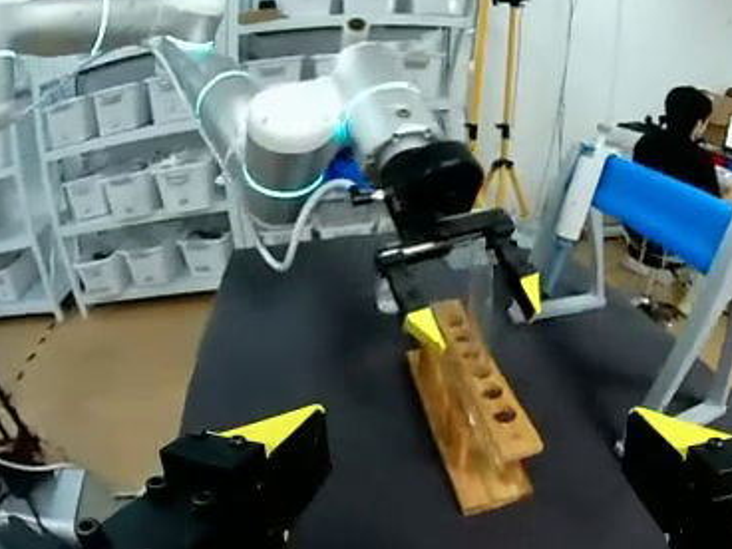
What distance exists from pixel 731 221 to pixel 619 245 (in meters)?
2.685

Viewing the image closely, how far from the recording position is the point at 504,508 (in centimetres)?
32.9

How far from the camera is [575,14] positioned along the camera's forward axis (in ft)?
7.018

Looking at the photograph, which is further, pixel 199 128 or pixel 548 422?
pixel 199 128

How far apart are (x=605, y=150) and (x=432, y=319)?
29.6cm

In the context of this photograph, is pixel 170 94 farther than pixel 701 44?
No

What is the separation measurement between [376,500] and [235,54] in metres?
1.896

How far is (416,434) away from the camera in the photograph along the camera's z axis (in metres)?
0.429

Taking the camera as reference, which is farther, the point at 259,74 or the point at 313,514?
the point at 259,74

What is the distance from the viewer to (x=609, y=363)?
1.571ft

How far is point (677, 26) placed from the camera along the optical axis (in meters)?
2.147

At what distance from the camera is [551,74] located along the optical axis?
2.316 meters

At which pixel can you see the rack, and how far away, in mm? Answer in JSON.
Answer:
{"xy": [472, 398], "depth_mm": 364}

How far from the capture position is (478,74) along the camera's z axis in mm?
1725

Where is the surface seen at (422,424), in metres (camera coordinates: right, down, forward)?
(0.056, 0.165, 0.440)

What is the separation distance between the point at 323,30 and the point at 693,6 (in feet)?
9.400

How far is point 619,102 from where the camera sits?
7.983 ft

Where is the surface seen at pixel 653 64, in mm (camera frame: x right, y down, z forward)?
(2038, -1612, 2299)
